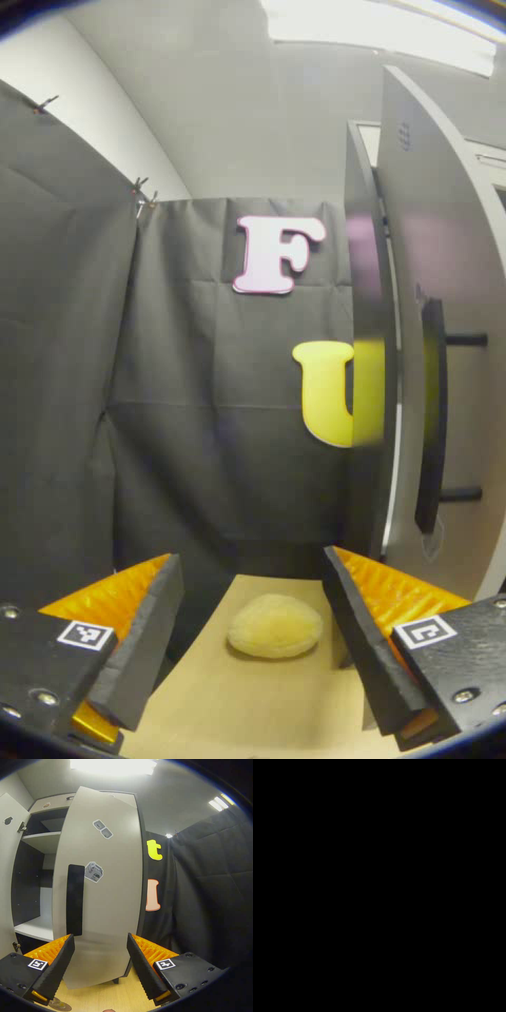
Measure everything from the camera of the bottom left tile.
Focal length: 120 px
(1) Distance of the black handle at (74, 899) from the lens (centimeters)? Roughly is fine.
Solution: 27 centimeters
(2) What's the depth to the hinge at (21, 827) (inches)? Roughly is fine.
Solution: 10 inches
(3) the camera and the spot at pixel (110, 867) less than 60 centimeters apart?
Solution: Yep
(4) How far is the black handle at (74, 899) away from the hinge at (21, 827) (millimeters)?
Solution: 450 millimeters
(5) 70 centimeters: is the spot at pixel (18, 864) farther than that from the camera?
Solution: Nope
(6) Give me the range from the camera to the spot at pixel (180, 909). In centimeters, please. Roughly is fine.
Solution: 98 centimeters
